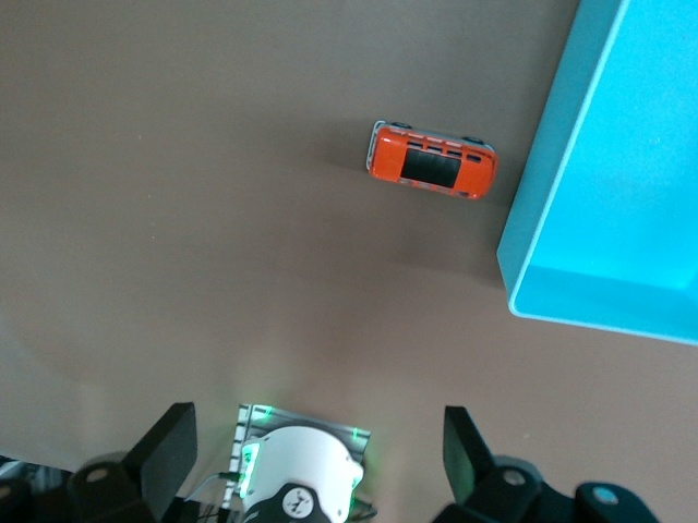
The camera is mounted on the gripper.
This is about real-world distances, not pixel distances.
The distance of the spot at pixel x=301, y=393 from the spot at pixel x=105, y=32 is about 48 cm.
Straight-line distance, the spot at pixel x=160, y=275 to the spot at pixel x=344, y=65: 33 cm.
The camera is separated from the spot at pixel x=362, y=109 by 42 cm.
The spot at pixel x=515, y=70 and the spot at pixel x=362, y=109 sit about 15 cm from each other.
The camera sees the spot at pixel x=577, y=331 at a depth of 51 cm.
